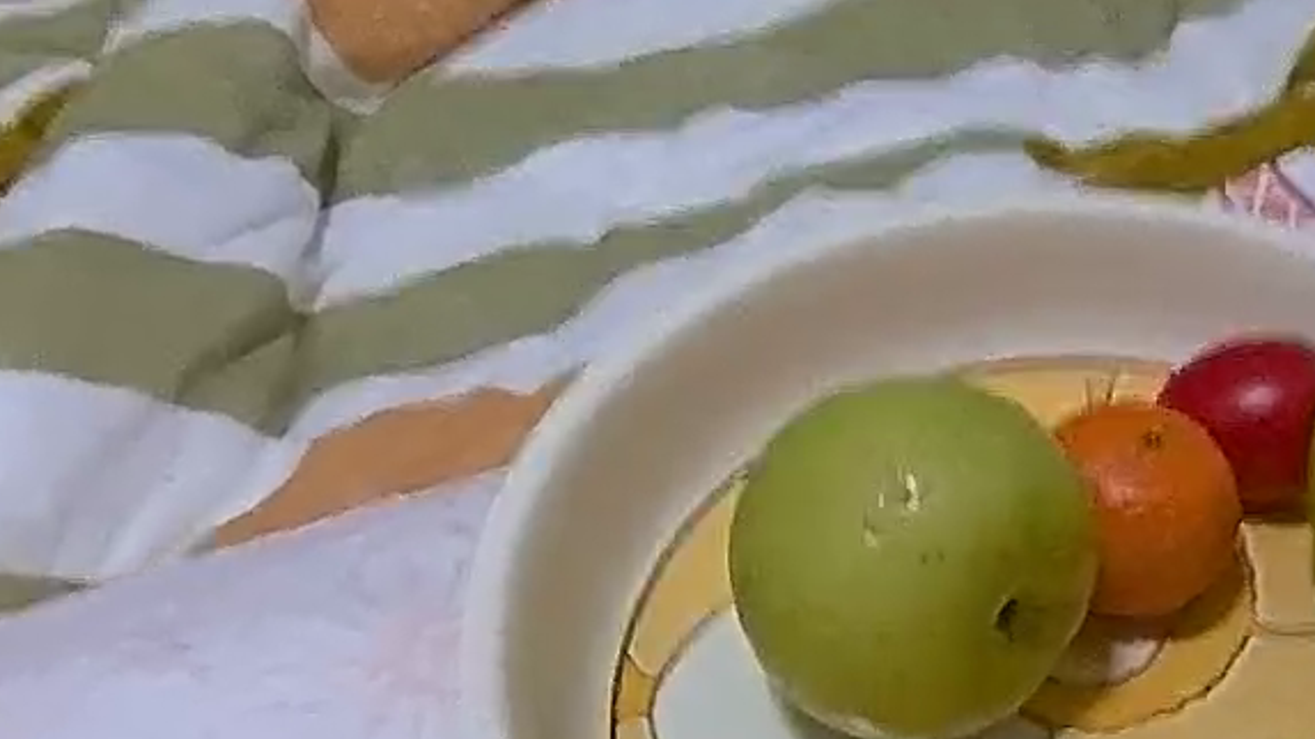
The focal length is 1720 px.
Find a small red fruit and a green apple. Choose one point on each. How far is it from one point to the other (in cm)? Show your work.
Small red fruit: pixel (1261, 393), depth: about 28.0 cm
Green apple: pixel (905, 529), depth: about 23.8 cm
Gap in the image plane: about 7.2 cm
Depth gap = 28.0 - 23.8 = 4.2 cm
Total distance = sqrt(gap in the image plane^2 + depth gap^2) = sqrt(7.2^2 + 4.2^2) = 8.3 cm
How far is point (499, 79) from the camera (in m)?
0.766
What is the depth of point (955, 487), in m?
0.240
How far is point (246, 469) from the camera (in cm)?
59.0
